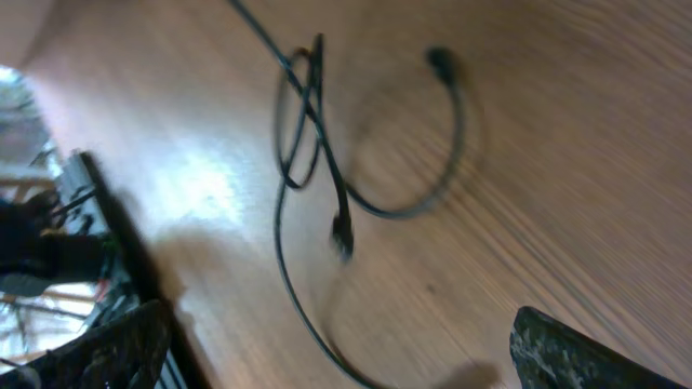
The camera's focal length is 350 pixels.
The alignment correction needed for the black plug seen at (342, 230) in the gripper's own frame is 2 mm to the left and 98 mm down.
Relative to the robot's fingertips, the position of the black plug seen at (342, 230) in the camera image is higher.
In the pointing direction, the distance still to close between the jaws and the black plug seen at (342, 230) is 216 mm.
